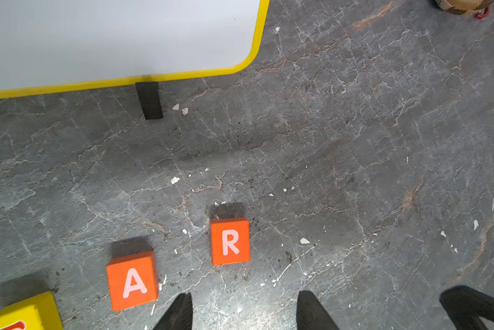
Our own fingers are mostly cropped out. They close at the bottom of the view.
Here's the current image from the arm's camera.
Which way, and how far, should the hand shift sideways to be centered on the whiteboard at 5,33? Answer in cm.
11.9 cm to the left
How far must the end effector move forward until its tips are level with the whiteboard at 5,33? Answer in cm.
About 7.1 cm
